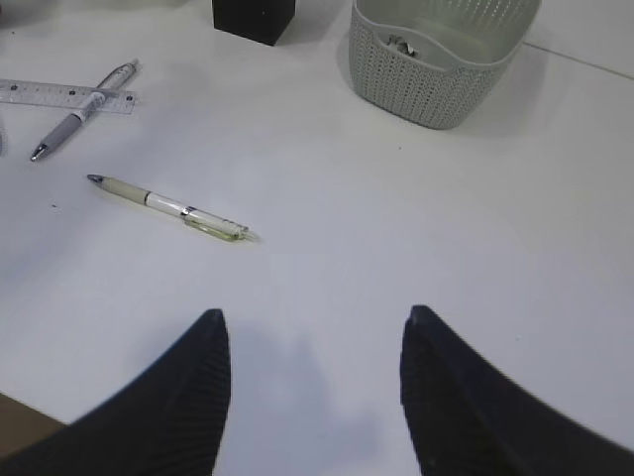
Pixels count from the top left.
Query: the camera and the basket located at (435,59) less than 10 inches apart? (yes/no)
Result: no
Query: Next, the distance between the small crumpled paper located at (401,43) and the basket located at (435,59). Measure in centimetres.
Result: about 3.2 centimetres
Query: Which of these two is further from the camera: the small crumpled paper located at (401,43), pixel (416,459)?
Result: the small crumpled paper located at (401,43)
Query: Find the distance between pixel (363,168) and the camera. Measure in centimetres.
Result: about 44.9 centimetres
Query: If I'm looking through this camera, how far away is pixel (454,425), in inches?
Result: about 3.3 inches
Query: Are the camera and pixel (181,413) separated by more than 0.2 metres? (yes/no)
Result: no
